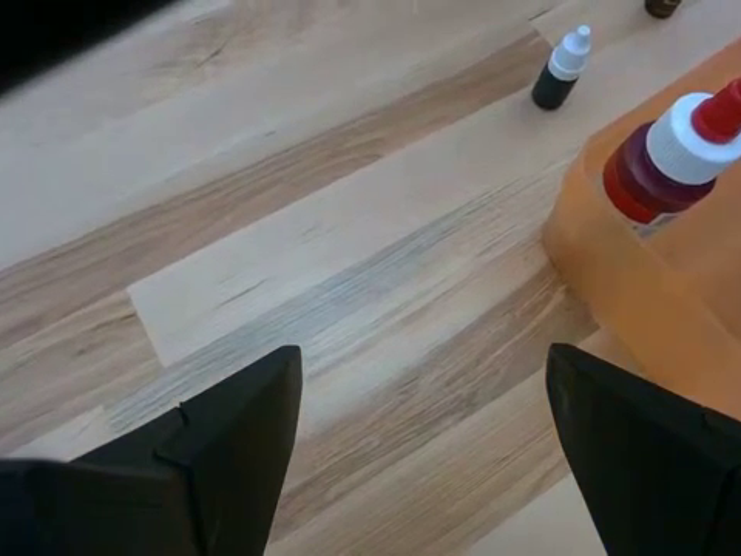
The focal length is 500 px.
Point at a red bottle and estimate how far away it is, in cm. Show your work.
Pixel: (666, 164)
Endpoints: (675, 103), (723, 170)
Size in the image = sqrt((723 - 675)^2 + (170 - 103)^2) = 82 px
Real size: about 2.9 cm
Depth = focal length * real size / size in the image = 500 * 2.9 / 82 = 17.7 cm
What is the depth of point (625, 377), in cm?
8.6
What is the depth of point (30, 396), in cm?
21.4
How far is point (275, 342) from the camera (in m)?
0.229
